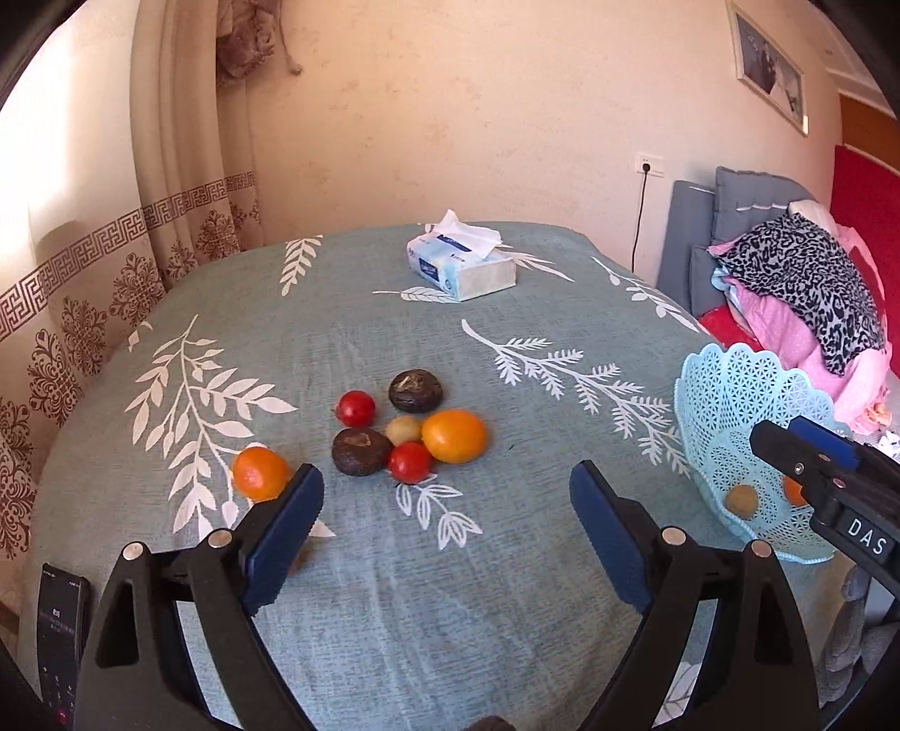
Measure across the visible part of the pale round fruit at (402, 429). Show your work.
Physical size ≈ 2.6 cm
Opposite edges: (384, 434), (420, 426)
Size in pixels = √((420 − 384)² + (434 − 426)²) = 37 px
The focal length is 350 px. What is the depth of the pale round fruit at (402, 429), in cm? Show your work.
Distance = focal length × physical size / size in pixels = 350 × 2.6 / 37 = 24.6 cm
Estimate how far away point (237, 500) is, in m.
0.20
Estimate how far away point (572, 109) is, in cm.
93.9
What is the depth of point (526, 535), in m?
0.19
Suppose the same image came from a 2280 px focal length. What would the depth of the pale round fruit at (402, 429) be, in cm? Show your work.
Distance = focal length × physical size / size in pixels = 2280 × 2.6 / 37 = 160.2 cm
